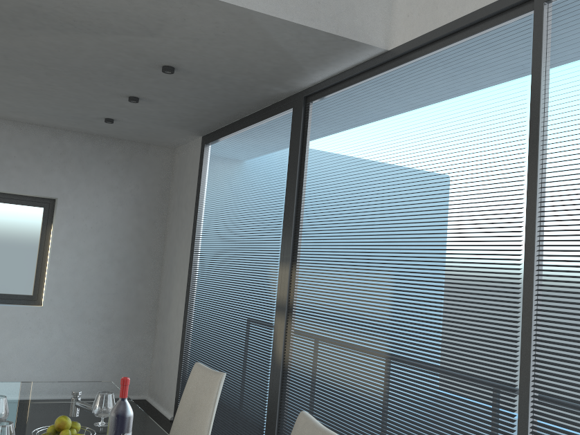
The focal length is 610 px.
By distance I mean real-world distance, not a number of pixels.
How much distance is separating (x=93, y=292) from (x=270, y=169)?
2.83 metres

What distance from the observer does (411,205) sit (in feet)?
10.1

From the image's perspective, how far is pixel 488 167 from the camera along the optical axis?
2.63 metres

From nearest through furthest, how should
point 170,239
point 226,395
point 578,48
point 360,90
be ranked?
1. point 578,48
2. point 360,90
3. point 226,395
4. point 170,239

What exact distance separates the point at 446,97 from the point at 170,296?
13.5 feet

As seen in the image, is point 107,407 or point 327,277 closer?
point 107,407

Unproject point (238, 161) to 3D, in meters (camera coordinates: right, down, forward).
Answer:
(-0.43, -0.47, 5.12)

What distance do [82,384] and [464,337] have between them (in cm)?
209

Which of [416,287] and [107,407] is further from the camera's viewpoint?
[416,287]

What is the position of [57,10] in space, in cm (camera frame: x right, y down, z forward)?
(-121, -108, 316)

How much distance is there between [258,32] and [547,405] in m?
2.23

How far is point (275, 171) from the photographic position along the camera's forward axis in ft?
14.7

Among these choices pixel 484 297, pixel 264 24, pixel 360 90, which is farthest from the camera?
pixel 360 90

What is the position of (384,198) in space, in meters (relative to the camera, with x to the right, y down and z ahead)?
(0.50, -0.10, 3.27)

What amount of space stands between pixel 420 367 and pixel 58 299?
14.4 feet

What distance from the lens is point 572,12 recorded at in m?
2.31

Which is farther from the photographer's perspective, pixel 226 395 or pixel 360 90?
pixel 226 395

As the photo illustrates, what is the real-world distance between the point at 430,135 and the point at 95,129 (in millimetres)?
4088

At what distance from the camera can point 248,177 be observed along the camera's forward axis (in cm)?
489

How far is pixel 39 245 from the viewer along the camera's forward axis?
6285mm

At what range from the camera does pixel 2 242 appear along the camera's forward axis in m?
6.14

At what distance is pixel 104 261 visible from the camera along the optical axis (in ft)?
21.0

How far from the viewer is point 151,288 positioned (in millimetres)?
6609
